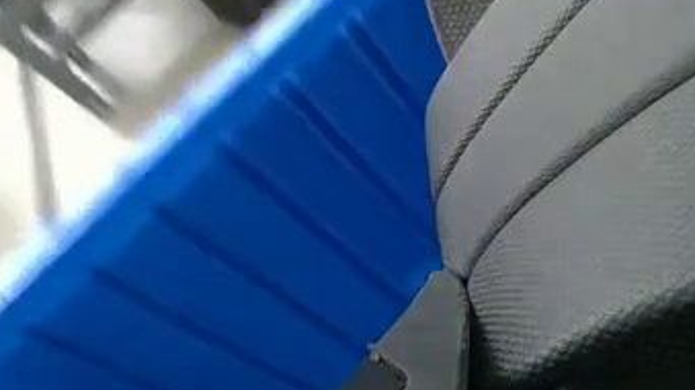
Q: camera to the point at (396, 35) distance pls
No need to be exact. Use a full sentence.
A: In camera coordinates, the point at (396, 35) has a depth of 10 inches.
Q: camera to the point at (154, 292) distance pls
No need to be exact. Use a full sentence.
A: In camera coordinates, the point at (154, 292) has a depth of 10 inches.
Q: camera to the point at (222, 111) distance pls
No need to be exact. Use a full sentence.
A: In camera coordinates, the point at (222, 111) has a depth of 9 inches.
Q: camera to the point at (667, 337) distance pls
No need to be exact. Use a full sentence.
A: In camera coordinates, the point at (667, 337) has a depth of 3 inches.
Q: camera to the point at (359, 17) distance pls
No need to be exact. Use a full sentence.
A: In camera coordinates, the point at (359, 17) has a depth of 9 inches.
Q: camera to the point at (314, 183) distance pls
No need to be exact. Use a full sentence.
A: In camera coordinates, the point at (314, 183) has a depth of 10 inches.
